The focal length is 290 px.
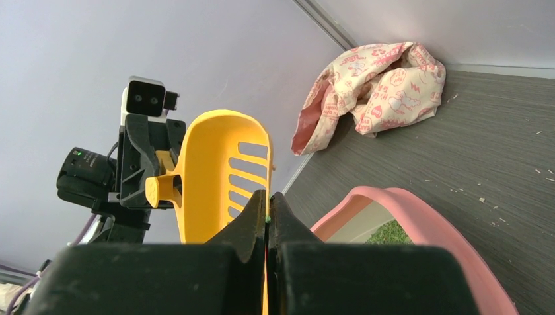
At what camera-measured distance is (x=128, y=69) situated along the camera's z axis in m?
0.682

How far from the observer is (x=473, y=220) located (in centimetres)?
42.5

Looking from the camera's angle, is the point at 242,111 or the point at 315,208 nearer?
the point at 315,208

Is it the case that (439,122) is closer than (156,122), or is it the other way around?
(156,122)

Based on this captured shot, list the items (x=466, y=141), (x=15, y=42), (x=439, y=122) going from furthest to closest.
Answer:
(x=15, y=42), (x=439, y=122), (x=466, y=141)

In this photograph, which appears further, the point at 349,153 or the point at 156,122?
the point at 349,153

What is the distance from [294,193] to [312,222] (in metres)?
0.136

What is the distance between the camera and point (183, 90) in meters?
0.740

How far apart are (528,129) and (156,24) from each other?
0.754 metres

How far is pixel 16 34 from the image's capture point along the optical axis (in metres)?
0.593

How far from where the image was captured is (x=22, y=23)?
591mm

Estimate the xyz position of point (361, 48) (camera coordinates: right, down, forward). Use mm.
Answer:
(214, -276, 728)

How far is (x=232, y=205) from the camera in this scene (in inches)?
7.02

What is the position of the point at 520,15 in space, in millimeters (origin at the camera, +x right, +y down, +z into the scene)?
(342, -199, 406)

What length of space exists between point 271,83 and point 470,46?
18.42 inches

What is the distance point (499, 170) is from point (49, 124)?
2.996 feet

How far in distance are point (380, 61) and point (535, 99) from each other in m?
0.264

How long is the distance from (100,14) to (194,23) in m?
0.203

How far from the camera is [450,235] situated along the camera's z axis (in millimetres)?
344

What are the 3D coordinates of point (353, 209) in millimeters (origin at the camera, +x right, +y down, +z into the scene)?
(124, 85, 471)

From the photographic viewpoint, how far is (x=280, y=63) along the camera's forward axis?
0.801 m

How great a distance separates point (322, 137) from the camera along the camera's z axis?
0.730m

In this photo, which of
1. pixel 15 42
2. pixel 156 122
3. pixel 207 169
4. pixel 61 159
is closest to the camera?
pixel 207 169
